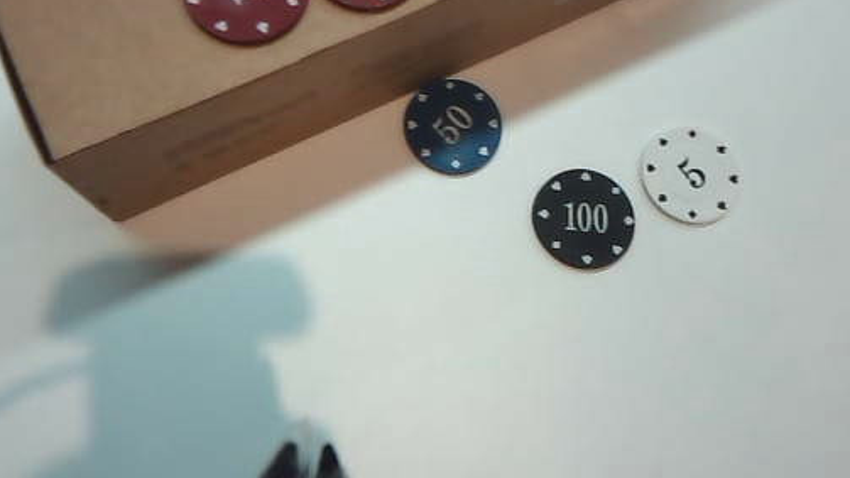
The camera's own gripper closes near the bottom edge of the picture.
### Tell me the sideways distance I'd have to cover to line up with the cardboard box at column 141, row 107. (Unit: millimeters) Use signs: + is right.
-62

